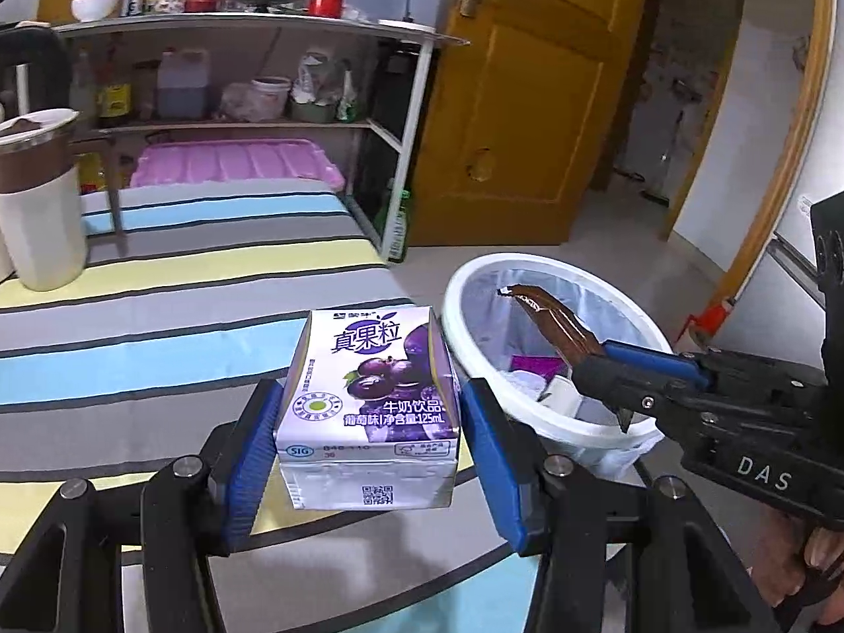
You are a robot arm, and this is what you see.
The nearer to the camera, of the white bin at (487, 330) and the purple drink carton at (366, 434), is the purple drink carton.
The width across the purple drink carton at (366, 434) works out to 49 millimetres.
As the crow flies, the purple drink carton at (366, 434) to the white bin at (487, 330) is 358 millimetres.
